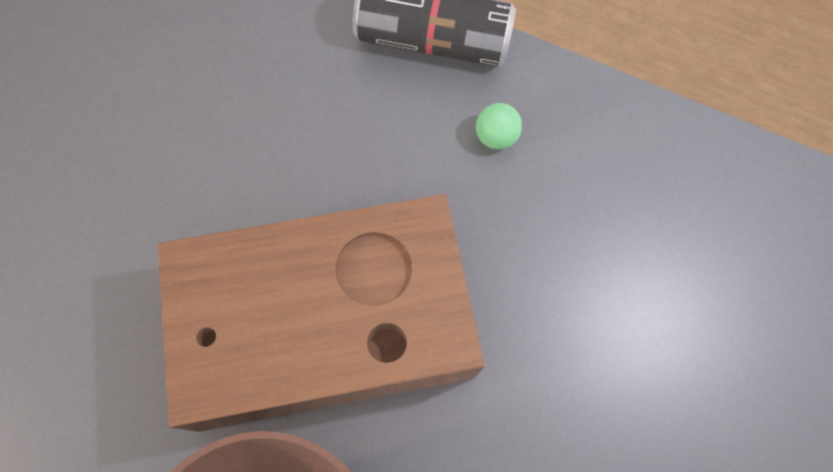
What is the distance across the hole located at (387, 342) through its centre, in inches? 1.1
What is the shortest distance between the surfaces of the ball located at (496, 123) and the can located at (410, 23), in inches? 1.6
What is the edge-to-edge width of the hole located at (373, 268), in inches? 2.1
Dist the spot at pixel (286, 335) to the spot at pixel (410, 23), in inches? 11.0
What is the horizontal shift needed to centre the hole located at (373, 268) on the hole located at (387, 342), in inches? 2.1
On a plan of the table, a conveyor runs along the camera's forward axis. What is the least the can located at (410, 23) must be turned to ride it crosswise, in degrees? 12
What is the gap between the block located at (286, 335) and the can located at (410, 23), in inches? 5.7
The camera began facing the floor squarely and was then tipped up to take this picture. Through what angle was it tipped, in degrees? 19
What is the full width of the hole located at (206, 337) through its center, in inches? 0.5
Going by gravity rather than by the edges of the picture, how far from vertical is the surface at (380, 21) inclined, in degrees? 38
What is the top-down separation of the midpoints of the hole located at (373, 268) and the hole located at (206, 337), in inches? 4.7
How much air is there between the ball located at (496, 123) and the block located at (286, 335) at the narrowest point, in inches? 2.9
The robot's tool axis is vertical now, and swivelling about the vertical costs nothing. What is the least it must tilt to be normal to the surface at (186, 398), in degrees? 0
